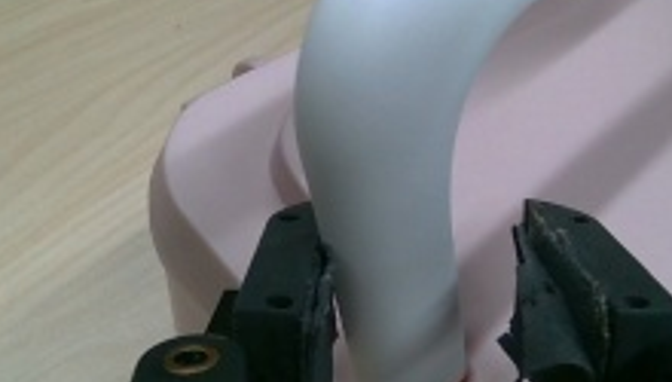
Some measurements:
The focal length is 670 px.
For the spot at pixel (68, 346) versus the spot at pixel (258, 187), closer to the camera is the spot at pixel (258, 187).
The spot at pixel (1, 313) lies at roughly 260 mm from the camera.
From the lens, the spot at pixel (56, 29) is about 346 mm away.
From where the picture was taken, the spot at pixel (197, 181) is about 154 mm away.
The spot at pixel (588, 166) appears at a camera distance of 161 mm.
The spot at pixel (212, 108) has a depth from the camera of 168 mm.
